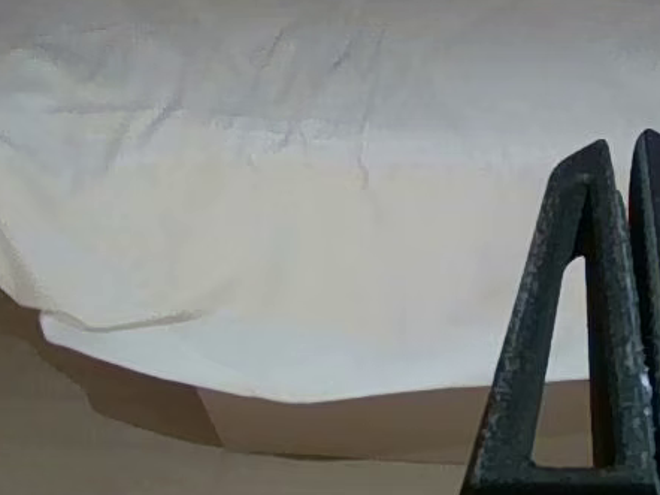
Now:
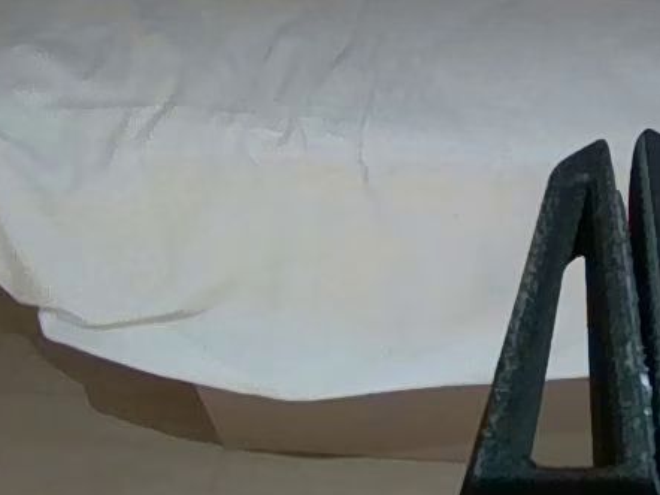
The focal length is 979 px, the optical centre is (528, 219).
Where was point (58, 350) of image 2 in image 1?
[60, 353]
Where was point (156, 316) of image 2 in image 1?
[156, 319]
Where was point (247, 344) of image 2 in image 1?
[247, 347]
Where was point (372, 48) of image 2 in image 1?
[371, 51]
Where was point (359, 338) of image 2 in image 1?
[359, 341]
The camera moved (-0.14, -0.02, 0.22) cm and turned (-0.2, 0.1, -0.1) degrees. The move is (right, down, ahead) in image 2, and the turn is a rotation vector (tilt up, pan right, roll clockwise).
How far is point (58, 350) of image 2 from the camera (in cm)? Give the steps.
In image 1: (60, 353)
Lens distortion: small
Corrected for the turn = (60, 353) rotated by (0.2, -0.1, 0.1) degrees = (58, 349)
Disparity in y = 349 - 350 = -1 px, too small to triangulate
Depth by eye ≈ 126.5 cm
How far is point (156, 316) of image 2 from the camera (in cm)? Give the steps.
In image 1: (156, 319)
Lens distortion: small
Corrected for the turn = (156, 319) rotated by (0.2, -0.1, 0.1) degrees = (154, 315)
Disparity in x = 154 - 156 = -2 px, too small to triangulate
Depth by eye ≈ 84.0 cm
